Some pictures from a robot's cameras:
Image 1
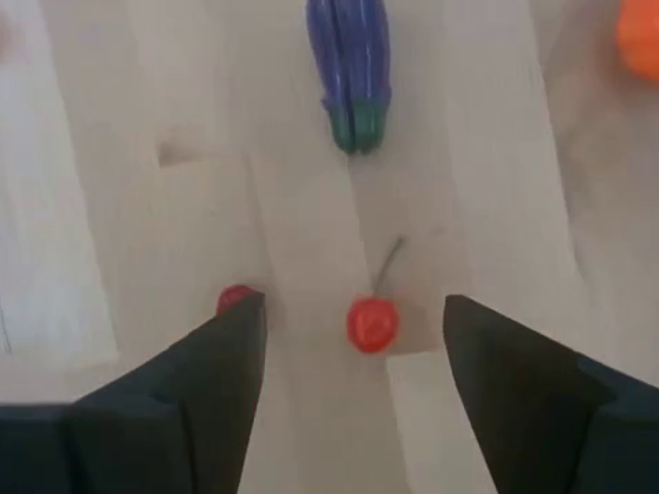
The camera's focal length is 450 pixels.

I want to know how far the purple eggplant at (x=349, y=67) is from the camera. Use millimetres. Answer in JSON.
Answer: {"estimate_mm": 180}
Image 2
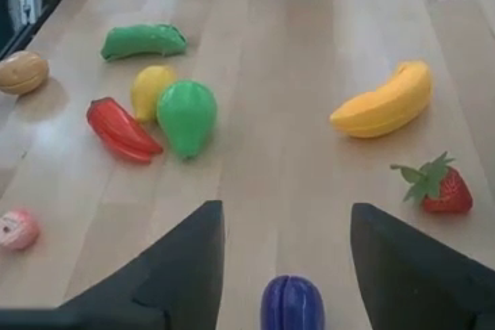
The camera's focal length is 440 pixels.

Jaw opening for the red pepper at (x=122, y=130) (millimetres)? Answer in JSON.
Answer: {"estimate_mm": 34}
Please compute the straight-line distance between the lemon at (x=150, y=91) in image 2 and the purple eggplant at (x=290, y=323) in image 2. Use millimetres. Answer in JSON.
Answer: {"estimate_mm": 234}
